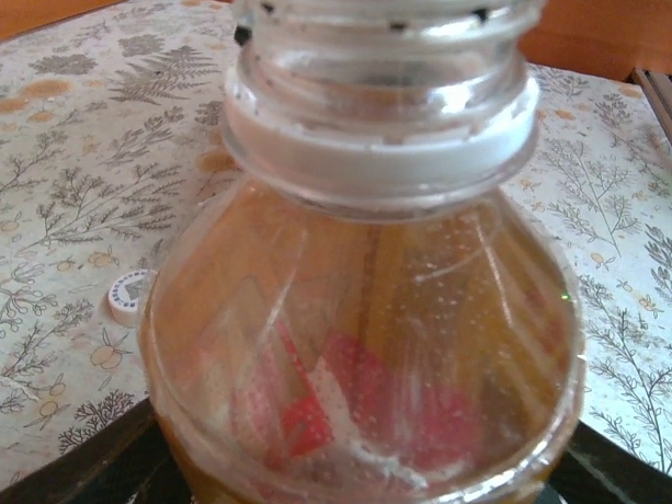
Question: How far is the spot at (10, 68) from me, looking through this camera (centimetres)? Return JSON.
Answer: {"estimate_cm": 41.7}

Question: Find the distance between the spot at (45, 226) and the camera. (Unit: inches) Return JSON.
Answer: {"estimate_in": 10.4}

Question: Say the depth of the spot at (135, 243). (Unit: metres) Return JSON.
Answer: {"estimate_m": 0.260}

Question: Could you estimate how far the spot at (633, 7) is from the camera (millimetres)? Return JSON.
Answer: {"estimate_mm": 537}

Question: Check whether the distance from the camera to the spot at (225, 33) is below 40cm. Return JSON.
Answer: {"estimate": false}

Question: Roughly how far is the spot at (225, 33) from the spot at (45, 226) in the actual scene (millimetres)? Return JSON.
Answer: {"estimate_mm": 387}

